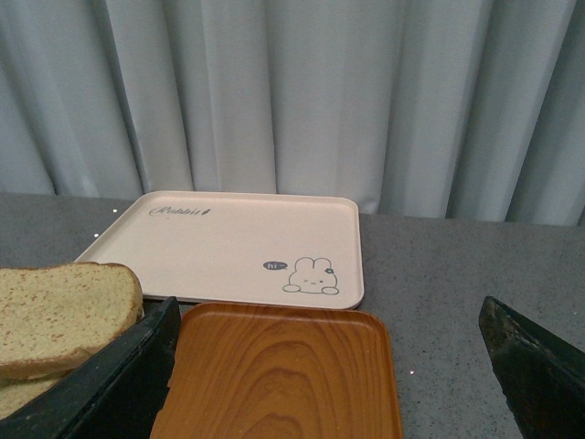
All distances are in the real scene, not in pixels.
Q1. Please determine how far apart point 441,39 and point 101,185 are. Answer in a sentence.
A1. The distance of point 441,39 from point 101,185 is about 59.4 centimetres.

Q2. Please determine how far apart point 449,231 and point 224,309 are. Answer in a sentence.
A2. The distance of point 449,231 from point 224,309 is about 36.9 centimetres.

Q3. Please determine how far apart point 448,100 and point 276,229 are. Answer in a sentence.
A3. The distance of point 448,100 from point 276,229 is about 31.4 centimetres.

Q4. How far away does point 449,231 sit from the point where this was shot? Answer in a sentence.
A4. The distance between the lens and point 449,231 is 57.1 centimetres.

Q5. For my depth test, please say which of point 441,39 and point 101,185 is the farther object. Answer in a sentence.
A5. Given point 441,39 and point 101,185, the farther one from the lens is point 101,185.

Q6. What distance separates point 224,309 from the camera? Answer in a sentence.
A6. The camera sees point 224,309 at a depth of 41.5 centimetres.

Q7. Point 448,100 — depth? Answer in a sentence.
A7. From where the picture was taken, point 448,100 is about 51.6 centimetres away.

